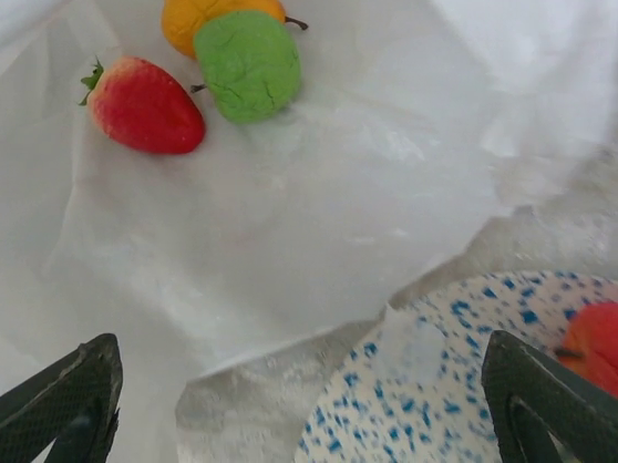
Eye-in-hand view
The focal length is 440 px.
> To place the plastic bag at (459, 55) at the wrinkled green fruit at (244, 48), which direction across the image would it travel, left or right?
left
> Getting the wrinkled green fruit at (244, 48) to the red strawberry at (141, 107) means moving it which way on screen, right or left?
left
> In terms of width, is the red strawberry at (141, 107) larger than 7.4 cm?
no
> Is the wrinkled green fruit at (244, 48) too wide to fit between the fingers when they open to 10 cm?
no
